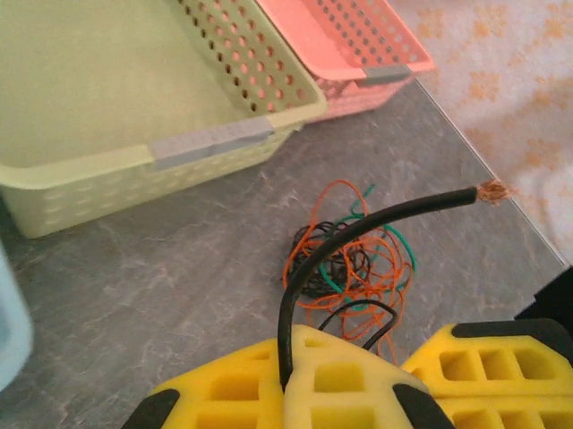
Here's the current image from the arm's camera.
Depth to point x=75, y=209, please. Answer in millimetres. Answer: Depth: 195 mm.
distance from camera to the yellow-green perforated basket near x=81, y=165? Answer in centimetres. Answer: Close to 15.1 cm.
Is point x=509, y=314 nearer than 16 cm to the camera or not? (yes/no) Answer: no
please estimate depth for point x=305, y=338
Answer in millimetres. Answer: That's 81 mm.
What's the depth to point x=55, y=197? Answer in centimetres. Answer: 17.1 cm from the camera.
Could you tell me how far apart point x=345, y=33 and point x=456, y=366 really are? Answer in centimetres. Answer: About 43.7 cm.
